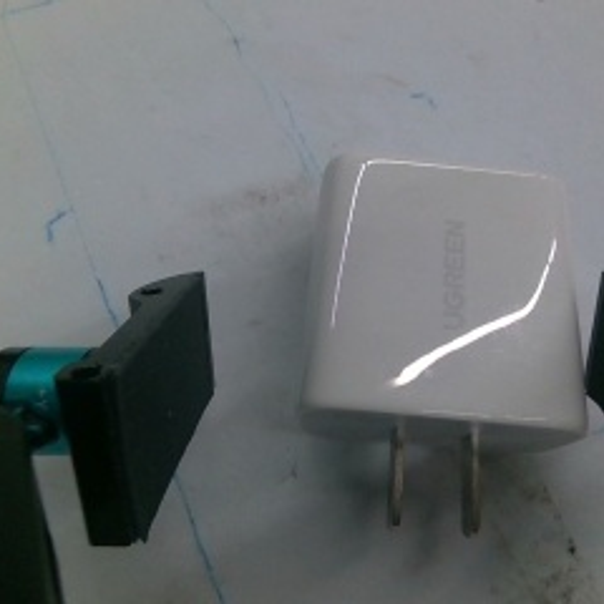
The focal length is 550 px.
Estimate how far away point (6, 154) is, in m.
0.13
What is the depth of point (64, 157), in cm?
12.7
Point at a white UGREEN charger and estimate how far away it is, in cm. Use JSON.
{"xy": [446, 356], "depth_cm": 8.6}
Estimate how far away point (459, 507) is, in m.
0.10
